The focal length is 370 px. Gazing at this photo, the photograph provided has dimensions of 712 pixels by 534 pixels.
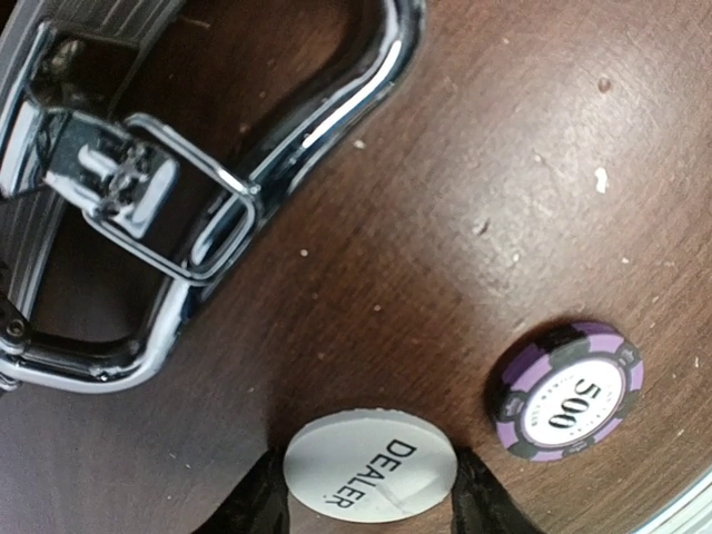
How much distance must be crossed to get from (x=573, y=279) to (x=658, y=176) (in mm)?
30

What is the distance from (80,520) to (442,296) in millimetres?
210

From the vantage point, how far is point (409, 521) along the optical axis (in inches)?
4.13

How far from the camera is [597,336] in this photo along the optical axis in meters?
0.069

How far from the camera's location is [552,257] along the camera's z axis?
69 millimetres

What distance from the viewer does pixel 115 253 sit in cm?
7.0

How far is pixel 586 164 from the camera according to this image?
0.201ft

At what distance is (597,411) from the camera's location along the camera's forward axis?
0.077 m

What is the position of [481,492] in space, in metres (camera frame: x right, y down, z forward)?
(0.025, 0.047, 0.070)

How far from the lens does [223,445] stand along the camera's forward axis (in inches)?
3.61

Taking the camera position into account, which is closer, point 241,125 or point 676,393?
point 241,125

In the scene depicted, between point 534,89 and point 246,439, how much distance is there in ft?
0.342

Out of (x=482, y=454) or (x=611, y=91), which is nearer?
(x=611, y=91)

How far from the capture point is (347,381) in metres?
0.081

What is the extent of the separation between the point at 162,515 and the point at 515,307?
146mm

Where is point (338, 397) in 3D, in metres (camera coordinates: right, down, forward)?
(-0.006, 0.027, 0.083)
